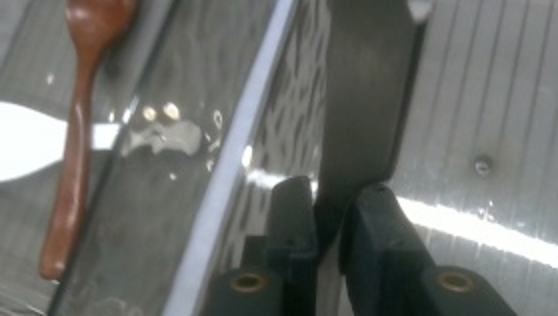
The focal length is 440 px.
Input: what is distance of the brown wooden spoon at [81, 93] to the camera
Answer in a sentence.
Output: Seen from the camera, the brown wooden spoon at [81, 93] lies at a depth of 21.5 cm.
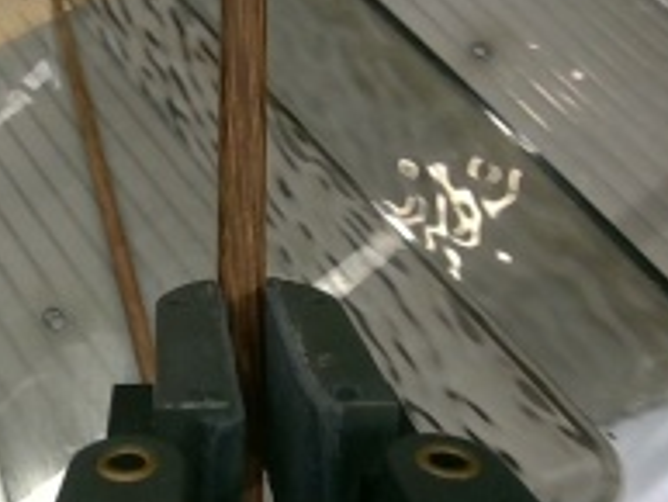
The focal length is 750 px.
Input: what is distance of the brown chopstick at [244, 98] to the camera
Answer in a sentence.
Output: Seen from the camera, the brown chopstick at [244, 98] lies at a depth of 8.8 cm.
